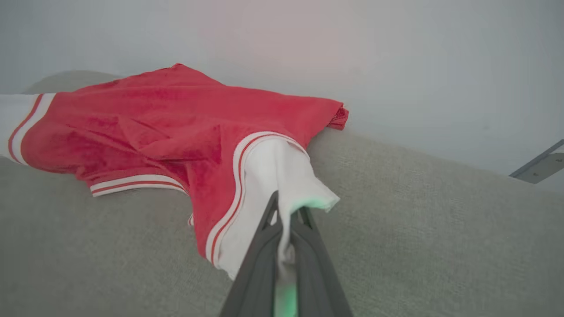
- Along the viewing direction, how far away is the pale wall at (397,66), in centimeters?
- 35.0 centimeters
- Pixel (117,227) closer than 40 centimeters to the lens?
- Yes
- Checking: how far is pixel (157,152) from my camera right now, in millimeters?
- 231 millimeters
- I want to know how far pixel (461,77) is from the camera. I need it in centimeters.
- 33.6 centimeters
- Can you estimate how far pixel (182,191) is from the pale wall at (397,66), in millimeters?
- 369 millimeters
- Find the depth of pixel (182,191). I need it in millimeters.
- 249 millimeters
